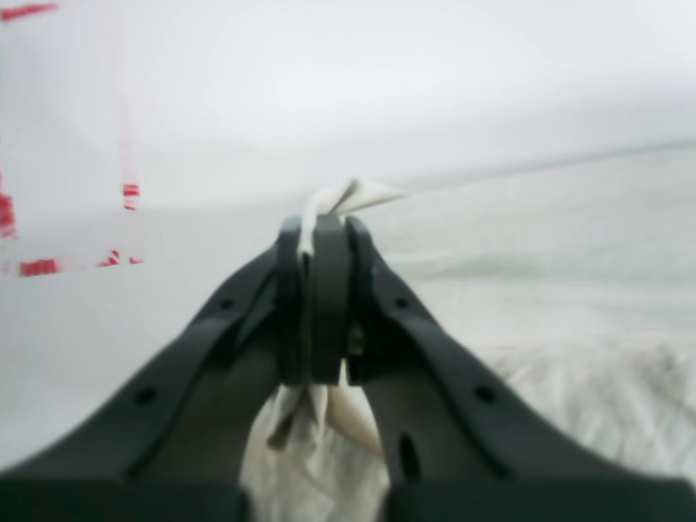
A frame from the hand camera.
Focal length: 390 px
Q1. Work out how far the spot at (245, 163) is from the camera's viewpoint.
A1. Looks like 21.9 centimetres.

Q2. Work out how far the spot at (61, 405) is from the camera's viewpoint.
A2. Looks like 20.9 centimetres.

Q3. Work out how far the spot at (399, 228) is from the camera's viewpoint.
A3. Looks like 19.1 centimetres.

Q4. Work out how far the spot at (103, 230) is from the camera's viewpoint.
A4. Looks like 21.7 centimetres.

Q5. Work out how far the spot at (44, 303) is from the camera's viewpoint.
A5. Looks like 21.4 centimetres.

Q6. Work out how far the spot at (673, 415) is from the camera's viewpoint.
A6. Looks like 17.8 centimetres.

